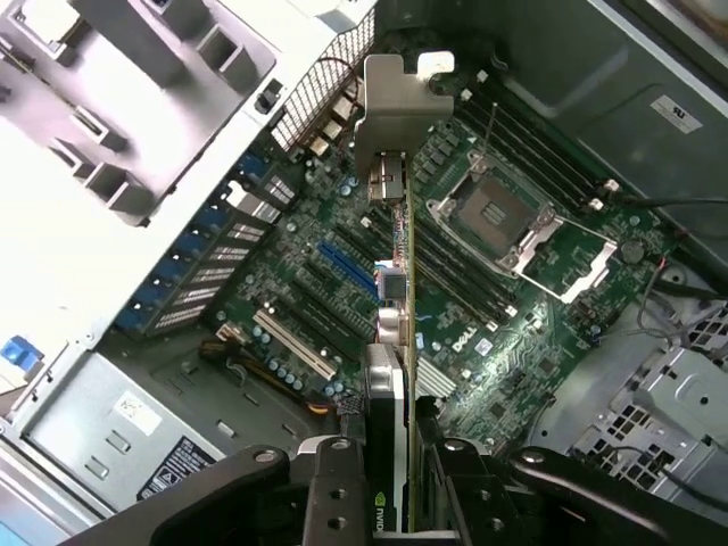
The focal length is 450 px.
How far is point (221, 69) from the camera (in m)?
0.368
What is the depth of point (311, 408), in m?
0.389
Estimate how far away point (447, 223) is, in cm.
39.0
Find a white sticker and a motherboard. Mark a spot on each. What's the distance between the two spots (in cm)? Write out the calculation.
White sticker: at (666, 107), depth ≈ 28.2 cm
Motherboard: at (506, 323), depth ≈ 39.2 cm
Offset across the image ≈ 16.3 cm
Depth offset = 39.2 - 28.2 = 11.0 cm
Total distance = √(offset across the image² + depth offset²) = √(16.3² + 11.0²) = 19.7 cm
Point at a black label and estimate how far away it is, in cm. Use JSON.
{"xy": [188, 457], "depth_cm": 25.6}
